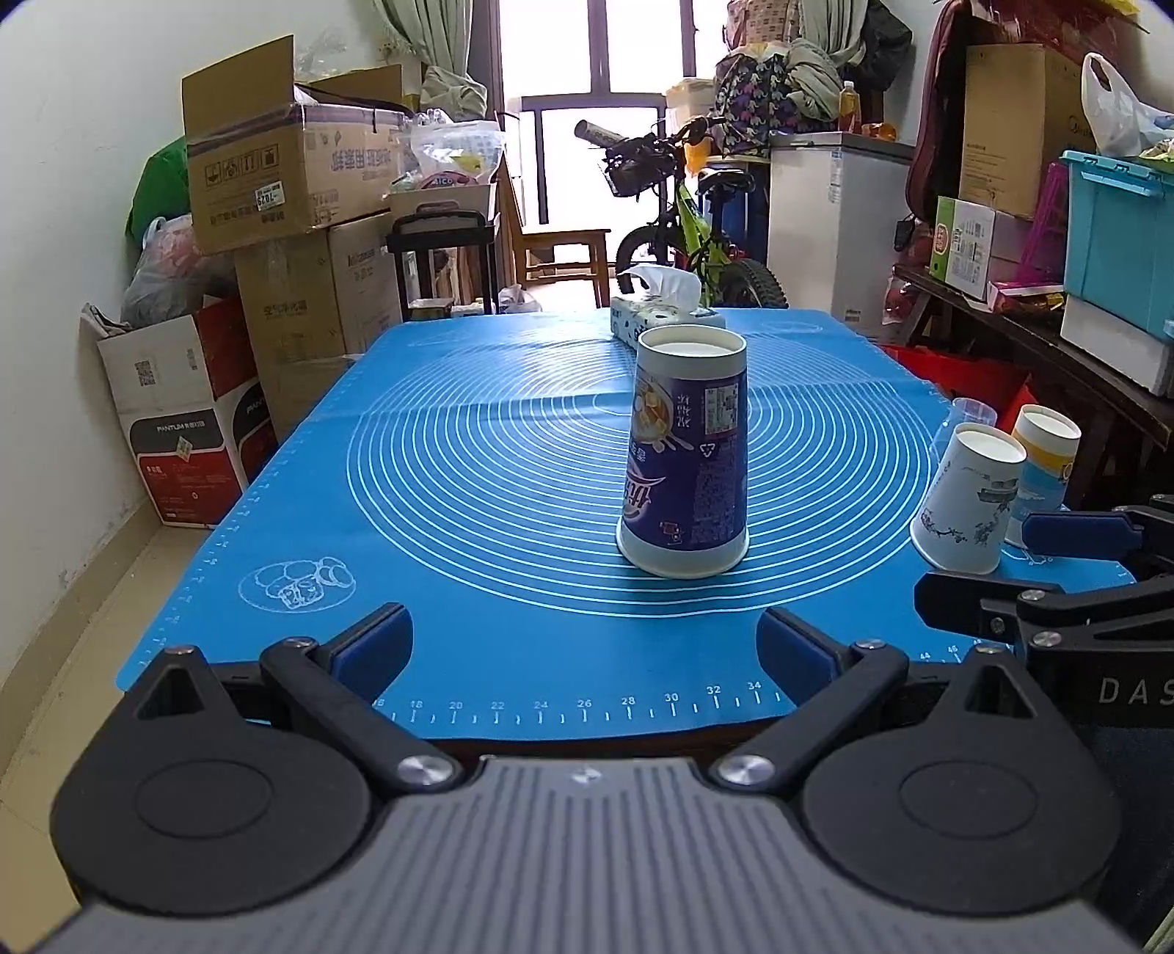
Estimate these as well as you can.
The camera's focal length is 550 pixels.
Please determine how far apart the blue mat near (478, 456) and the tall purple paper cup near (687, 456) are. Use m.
0.207

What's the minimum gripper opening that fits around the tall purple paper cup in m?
0.063

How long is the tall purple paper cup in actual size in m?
0.138

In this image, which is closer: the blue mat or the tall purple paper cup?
tall purple paper cup

